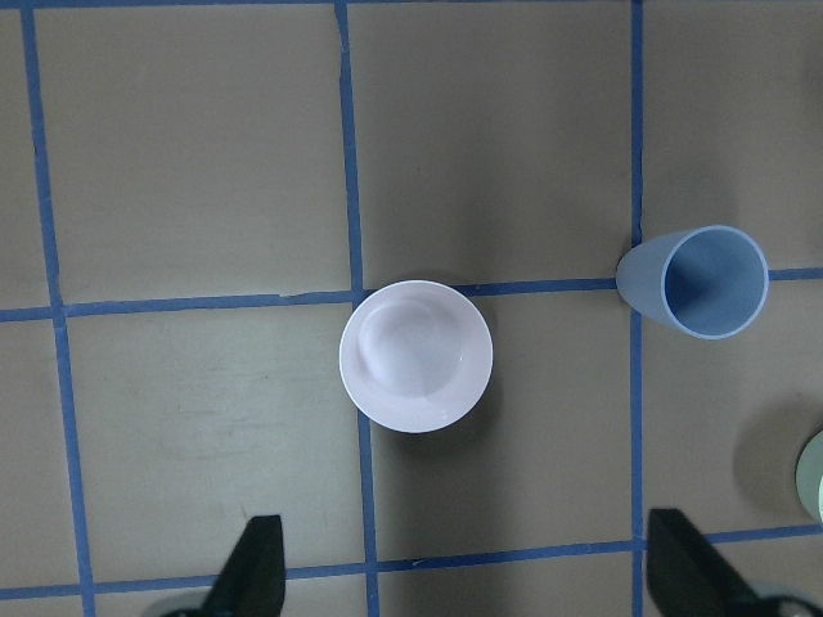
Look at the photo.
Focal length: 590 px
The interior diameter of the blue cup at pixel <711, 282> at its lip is 7 cm.
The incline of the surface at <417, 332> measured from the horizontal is 2°.
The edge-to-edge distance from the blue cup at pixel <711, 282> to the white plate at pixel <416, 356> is 11 cm.
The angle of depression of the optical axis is 83°.
